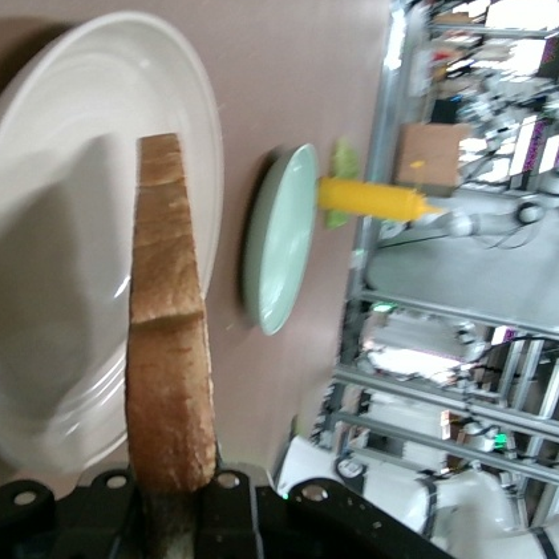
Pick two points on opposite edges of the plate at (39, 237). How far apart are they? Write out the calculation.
Physical span: about 18.7 cm
Opposite edges: (32, 470), (129, 12)
Span in the image = sqrt((129 - 32)^2 + (470 - 12)^2) = 468 px
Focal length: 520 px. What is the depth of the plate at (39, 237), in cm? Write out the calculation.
Distance = focal length * physical span / span in the image = 520 * 18.7 / 468 = 20.8 cm
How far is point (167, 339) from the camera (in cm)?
11.5
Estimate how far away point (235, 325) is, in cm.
51.6
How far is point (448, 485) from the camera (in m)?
0.915
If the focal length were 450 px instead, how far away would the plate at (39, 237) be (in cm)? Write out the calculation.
Distance = focal length * physical span / span in the image = 450 * 18.7 / 468 = 18.0 cm
